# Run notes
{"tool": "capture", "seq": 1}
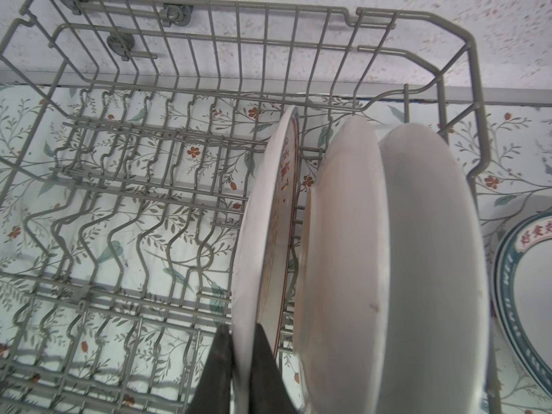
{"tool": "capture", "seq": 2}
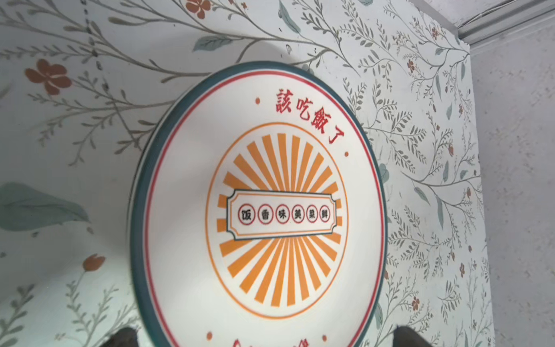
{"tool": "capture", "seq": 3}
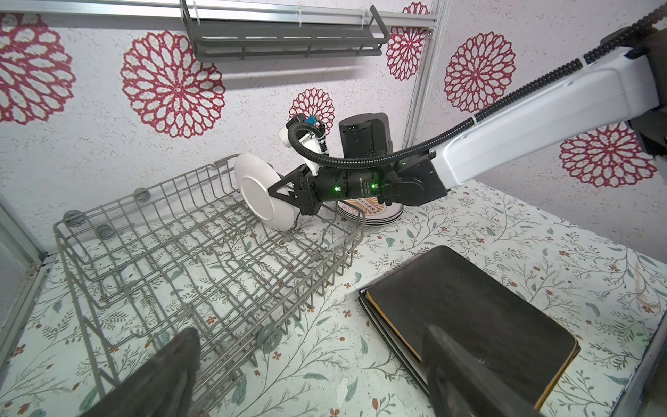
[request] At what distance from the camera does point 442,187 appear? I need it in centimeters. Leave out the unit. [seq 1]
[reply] 9.4
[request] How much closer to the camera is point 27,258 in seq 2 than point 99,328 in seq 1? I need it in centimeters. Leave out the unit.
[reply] 10.2
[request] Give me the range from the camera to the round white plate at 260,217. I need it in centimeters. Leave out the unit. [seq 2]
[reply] 15.5
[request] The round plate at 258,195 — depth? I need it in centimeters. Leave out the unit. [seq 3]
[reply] 47.0
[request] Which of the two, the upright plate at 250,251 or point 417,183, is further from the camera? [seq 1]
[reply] point 417,183
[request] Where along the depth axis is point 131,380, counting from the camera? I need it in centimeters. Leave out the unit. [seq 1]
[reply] 20.1
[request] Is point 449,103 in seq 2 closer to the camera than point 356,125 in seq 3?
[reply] No
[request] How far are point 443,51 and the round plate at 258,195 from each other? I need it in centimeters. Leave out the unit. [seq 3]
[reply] 81.0
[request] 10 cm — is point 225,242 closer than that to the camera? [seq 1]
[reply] No
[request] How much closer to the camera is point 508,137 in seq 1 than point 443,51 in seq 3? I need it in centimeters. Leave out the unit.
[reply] 47.7
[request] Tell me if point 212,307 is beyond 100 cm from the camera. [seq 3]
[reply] No
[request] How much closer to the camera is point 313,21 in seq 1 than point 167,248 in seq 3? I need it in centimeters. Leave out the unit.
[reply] 24.7
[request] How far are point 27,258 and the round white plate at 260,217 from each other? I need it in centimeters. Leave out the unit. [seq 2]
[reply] 10.5
